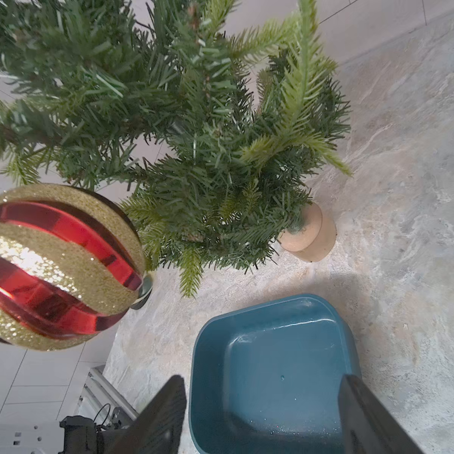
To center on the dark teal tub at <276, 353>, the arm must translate right.
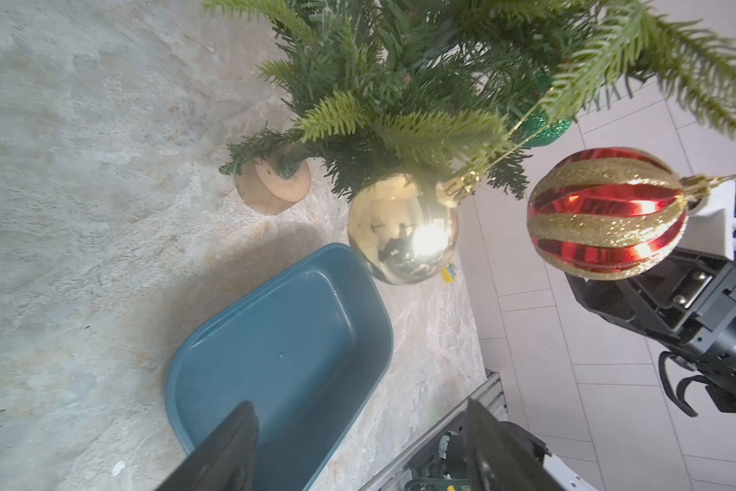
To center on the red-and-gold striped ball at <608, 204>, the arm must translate right.
